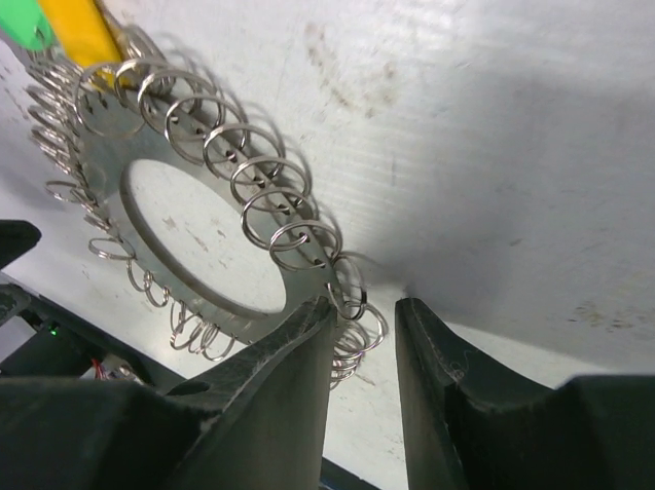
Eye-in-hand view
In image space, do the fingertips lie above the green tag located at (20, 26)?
no
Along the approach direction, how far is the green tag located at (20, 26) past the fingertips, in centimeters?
6.6
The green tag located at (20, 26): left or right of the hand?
left
